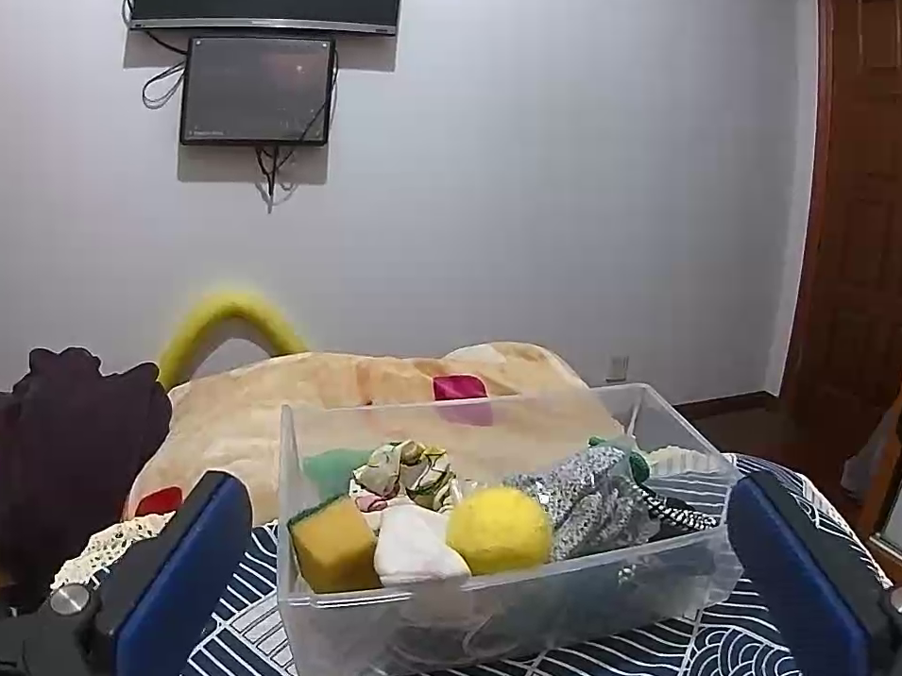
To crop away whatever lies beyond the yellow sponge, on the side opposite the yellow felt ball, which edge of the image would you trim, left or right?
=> left
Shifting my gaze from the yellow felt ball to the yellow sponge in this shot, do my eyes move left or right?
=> left
